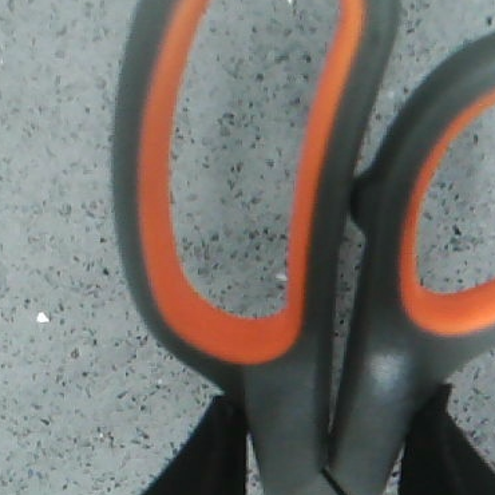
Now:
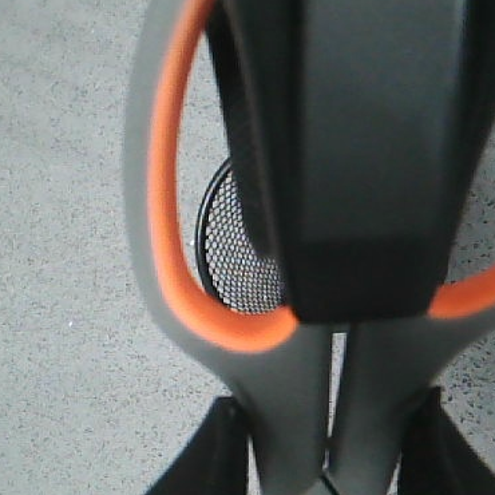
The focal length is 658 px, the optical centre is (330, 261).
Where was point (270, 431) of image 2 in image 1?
moved
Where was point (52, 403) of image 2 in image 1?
out of view
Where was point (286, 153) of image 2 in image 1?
moved
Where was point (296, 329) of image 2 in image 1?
moved
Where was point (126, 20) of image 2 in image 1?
out of view
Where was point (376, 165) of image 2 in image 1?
moved
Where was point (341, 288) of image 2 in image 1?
moved
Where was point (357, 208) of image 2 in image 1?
moved
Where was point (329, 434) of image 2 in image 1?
moved
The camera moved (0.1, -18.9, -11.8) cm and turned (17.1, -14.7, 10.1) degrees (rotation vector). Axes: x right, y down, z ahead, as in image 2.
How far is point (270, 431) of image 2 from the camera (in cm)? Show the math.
In image 1: it moved, so can't triangulate
Depth: about 10.8 cm
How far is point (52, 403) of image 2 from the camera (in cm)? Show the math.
In image 1: out of view, so can't triangulate
Depth: about 45.2 cm
